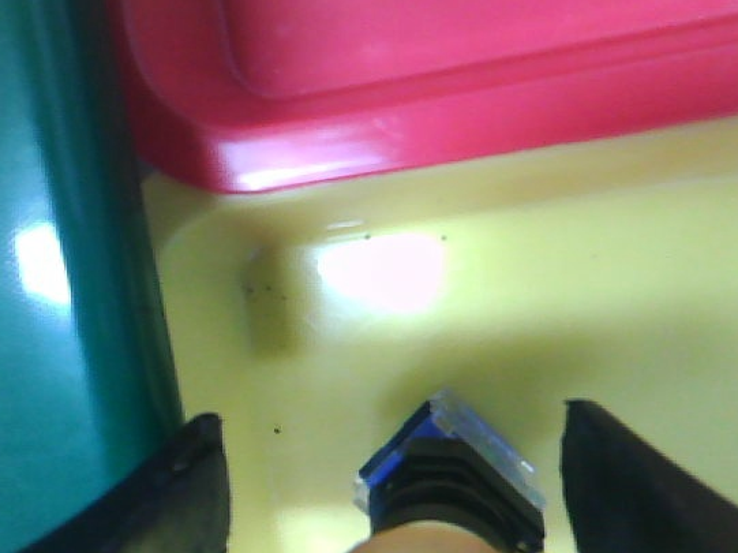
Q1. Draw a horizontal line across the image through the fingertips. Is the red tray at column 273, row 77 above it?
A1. Yes.

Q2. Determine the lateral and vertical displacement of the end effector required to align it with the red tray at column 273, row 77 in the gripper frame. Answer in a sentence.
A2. The sideways and vertical offset from the gripper's axis to the red tray at column 273, row 77 is 0.033 m left and 0.058 m up.

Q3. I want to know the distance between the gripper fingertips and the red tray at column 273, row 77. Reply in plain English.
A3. Distance from the fingertips to the red tray at column 273, row 77: 0.107 m.

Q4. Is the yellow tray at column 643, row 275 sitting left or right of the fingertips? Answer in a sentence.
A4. For alignment with the yellow tray at column 643, row 275, the direction of travel is right.

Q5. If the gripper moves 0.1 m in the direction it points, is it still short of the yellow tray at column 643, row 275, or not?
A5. No

